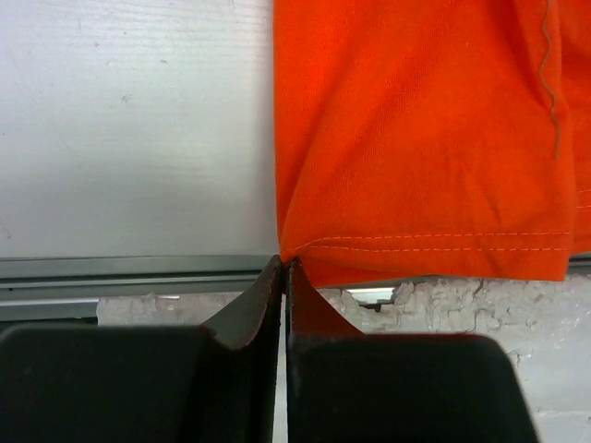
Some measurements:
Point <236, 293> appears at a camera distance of 4.2 inches.
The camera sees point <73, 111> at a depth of 5.9 inches.
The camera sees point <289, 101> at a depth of 5.9 inches.
